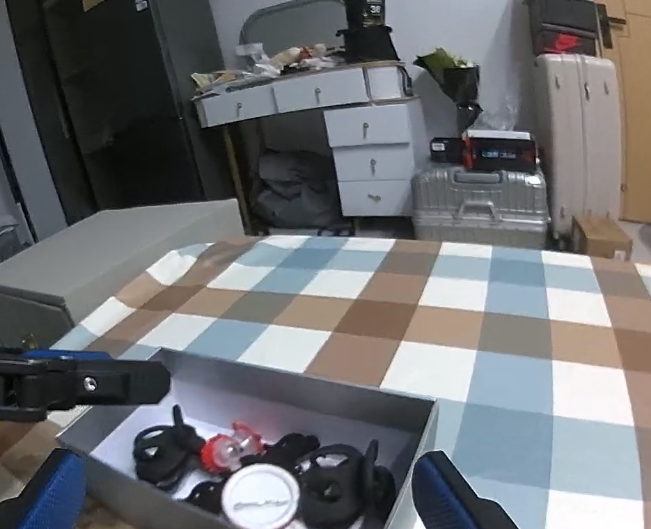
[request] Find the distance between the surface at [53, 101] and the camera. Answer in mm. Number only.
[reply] 2185
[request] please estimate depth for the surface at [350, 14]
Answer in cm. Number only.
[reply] 151.8
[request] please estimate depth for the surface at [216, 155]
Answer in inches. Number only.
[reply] 81.7
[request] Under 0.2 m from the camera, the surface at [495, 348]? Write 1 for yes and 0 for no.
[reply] 0
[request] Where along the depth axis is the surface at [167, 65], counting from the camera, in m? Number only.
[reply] 1.777
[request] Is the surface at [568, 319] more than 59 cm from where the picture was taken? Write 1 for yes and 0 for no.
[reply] 0
